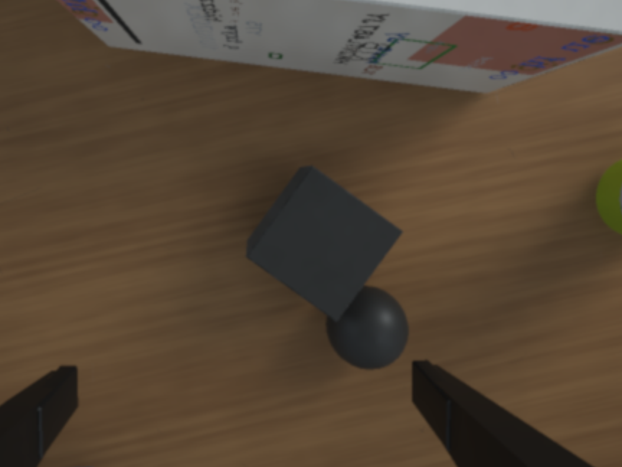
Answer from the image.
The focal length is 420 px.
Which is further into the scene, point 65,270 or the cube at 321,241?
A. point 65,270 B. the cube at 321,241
A. point 65,270
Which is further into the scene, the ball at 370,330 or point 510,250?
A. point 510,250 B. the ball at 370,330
A. point 510,250
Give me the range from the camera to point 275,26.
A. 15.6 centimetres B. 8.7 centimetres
A. 15.6 centimetres
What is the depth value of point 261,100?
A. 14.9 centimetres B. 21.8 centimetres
B. 21.8 centimetres
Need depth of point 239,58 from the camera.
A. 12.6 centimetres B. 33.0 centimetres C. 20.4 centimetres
C. 20.4 centimetres
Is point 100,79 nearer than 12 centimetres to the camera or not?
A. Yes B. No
B. No
